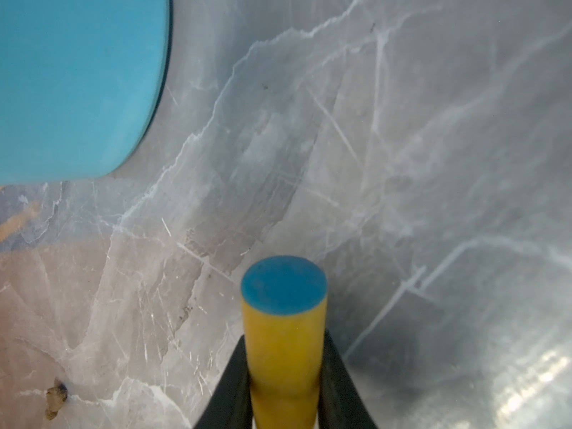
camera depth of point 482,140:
7 centimeters
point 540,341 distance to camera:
7 centimeters
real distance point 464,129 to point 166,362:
19 centimeters
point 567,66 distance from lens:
6 centimeters
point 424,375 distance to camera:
8 centimeters
